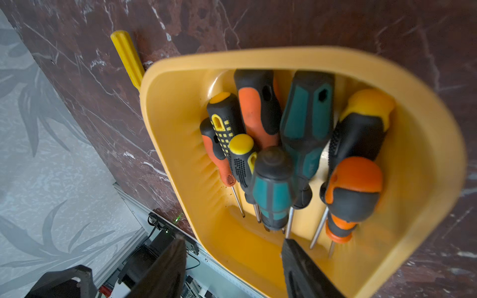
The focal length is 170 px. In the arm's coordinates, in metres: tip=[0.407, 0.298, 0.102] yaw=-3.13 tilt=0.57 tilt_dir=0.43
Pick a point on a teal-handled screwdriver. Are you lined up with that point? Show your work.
Teal-handled screwdriver: pixel (307, 119)
Spot straight below the gripper: (255, 204)
Error right in the image ≈ 0.014 m
Error up in the image ≈ 0.051 m
Image right, in the arm's axes = (cos(yaw), sin(yaw)) = (cos(-3.13), sin(-3.13)) = (-1.000, -0.012)
Image up, in the arm's axes = (-sin(yaw), cos(yaw)) = (0.012, -1.000)
Move = error right · image right + error up · image up = 0.014 · (-1.000, -0.012) + 0.051 · (0.012, -1.000) = (-0.013, -0.051) m
Target = tip + move = (0.407, 0.298) + (-0.013, -0.051) = (0.394, 0.247) m
Distance to move = √((-0.013)² + (-0.051)²) = 0.053 m
Lined up (within 0.02 m)? 0.053 ≥ 0.02, so no
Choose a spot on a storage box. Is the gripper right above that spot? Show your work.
Storage box: pixel (395, 239)
Spot straight below the gripper: (255, 204)
Error right in the image ≈ 0.065 m
Error up in the image ≈ 0.023 m, after correcting for the viewing angle (in raw pixels, the point is below the landing spot)
Image right, in the arm's axes = (cos(yaw), sin(yaw)) = (cos(-3.13), sin(-3.13)) = (-1.000, -0.012)
Image up, in the arm's axes = (-sin(yaw), cos(yaw)) = (0.012, -1.000)
Move = error right · image right + error up · image up = 0.065 · (-1.000, -0.012) + 0.023 · (0.012, -1.000) = (-0.065, -0.024) m
Target = tip + move = (0.407, 0.298) + (-0.065, -0.024) = (0.342, 0.274) m
Distance to move = √((-0.065)² + (-0.024)²) = 0.069 m
Lined up (within 0.02 m)? 0.069 ≥ 0.02, so no
